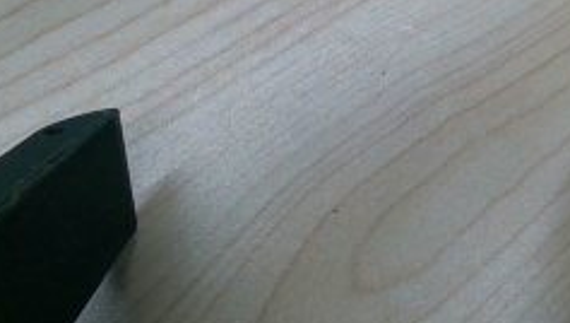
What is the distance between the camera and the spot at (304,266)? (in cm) That's 8.8 cm.
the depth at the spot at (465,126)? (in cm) It's about 9.4 cm away.
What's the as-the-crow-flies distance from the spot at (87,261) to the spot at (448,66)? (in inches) Approximately 2.8 in.
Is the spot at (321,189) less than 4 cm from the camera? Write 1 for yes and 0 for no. 0
